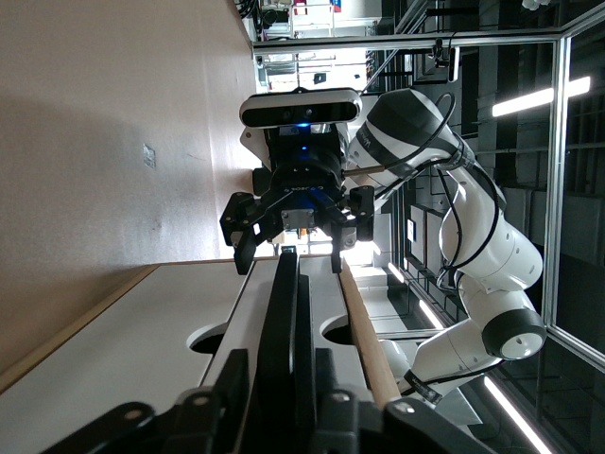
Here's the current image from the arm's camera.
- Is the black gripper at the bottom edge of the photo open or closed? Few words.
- Closed, or nearly so
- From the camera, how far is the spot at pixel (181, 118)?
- 52.0 cm.
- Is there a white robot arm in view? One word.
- Yes
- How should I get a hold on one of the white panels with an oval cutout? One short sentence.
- Hook a fingertip into the oval cutout and pull gently, without forcing it.
